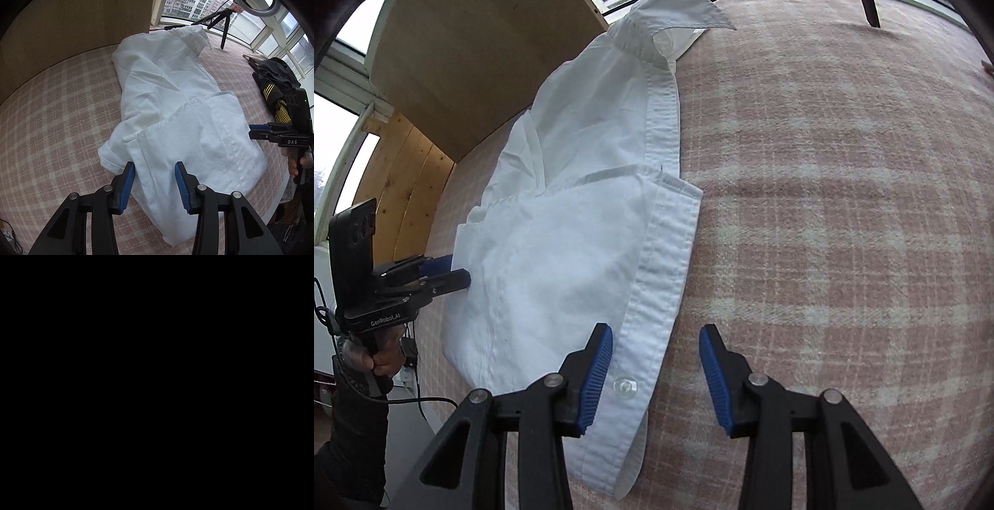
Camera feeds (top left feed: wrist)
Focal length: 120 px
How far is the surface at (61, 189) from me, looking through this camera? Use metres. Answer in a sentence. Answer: The estimated depth of the surface at (61, 189) from the camera is 0.121 m.
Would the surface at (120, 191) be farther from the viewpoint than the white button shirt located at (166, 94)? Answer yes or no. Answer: no
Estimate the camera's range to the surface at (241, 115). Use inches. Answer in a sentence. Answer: The depth of the surface at (241, 115) is 7.6 in.
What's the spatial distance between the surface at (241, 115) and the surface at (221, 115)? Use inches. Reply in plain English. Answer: Straight-line distance, the surface at (241, 115) to the surface at (221, 115): 2.5 in.
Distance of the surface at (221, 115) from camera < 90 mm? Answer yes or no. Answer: no
